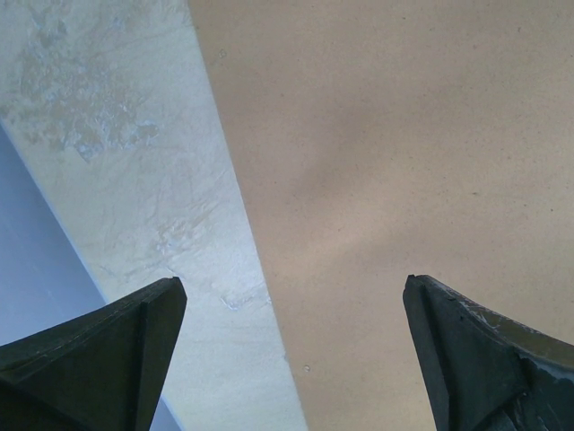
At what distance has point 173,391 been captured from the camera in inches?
13.61

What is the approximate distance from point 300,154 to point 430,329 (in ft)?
0.504

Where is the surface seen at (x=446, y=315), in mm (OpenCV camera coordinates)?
(49, 30, 114)

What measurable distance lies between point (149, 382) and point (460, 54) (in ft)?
0.723

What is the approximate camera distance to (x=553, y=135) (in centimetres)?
20.9

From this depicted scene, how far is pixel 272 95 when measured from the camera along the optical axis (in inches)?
9.79

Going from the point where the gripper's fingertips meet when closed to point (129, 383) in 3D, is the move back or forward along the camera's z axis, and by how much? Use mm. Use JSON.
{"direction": "back", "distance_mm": 38}

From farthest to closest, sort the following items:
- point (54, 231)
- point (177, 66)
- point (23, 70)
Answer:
point (54, 231), point (23, 70), point (177, 66)

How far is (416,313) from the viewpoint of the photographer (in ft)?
0.471

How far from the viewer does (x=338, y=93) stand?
9.32 inches

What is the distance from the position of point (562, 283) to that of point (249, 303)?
0.706 feet

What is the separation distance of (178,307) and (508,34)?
21.8cm

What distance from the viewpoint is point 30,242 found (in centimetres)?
33.7

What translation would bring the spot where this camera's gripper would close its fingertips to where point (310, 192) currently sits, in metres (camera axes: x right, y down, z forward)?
(0.013, -0.042, 0.111)

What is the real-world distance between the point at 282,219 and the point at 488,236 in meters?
0.135

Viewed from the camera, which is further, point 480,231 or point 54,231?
point 54,231

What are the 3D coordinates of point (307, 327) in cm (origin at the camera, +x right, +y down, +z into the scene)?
(1.6, 8.4, 28.9)

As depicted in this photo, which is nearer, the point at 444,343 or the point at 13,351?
the point at 13,351

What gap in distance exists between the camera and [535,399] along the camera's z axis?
0.065m

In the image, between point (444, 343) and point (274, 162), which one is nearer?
point (444, 343)

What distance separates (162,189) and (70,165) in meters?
0.079

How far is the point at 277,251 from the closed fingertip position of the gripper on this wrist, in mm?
130

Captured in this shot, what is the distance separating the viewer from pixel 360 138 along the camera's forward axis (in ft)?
0.788

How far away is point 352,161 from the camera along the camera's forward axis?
0.246m

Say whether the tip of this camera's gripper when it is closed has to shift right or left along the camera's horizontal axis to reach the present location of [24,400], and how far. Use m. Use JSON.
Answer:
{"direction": "left", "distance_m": 0.052}

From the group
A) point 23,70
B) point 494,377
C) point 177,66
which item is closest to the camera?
point 494,377

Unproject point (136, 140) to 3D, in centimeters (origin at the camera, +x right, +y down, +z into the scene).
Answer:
(-10.7, -5.4, 28.5)
